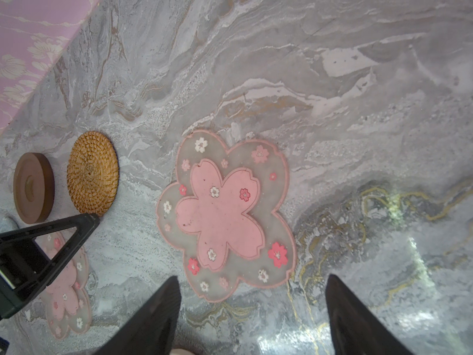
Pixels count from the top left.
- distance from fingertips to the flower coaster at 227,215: 96 mm
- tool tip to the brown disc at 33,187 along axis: 222 mm
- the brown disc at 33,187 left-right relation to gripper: Left
